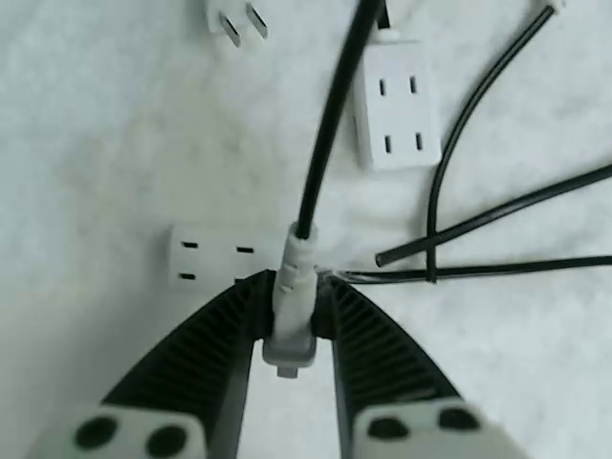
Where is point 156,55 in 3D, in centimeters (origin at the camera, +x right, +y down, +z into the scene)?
(-6.7, -7.8, 20.3)

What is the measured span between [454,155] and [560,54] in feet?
0.202

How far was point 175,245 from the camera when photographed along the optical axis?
0.192 metres

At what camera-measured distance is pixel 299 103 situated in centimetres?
19.4

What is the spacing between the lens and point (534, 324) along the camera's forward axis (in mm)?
181

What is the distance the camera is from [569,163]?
0.183 m

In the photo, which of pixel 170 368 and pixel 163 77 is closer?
pixel 170 368

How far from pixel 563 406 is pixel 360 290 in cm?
9.5

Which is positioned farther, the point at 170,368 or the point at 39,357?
the point at 39,357

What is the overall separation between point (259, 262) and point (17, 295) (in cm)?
10.9

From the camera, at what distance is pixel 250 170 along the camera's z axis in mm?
194

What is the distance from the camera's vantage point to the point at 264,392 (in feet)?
0.608

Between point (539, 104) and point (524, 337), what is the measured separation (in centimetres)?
9.8

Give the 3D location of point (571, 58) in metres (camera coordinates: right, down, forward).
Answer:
(0.115, -0.070, 0.184)

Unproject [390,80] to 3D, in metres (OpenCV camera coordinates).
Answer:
(0.036, -0.057, 0.173)

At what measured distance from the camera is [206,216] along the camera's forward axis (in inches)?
7.62

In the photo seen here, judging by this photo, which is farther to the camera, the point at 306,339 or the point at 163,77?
the point at 163,77

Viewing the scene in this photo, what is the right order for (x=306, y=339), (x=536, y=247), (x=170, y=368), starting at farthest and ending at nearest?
(x=536, y=247)
(x=306, y=339)
(x=170, y=368)

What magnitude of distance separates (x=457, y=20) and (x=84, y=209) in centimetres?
18.4

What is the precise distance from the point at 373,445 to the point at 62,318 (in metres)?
0.168

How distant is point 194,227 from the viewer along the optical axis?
0.192 m

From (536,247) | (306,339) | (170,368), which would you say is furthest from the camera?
(536,247)

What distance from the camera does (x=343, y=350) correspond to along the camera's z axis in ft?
0.331
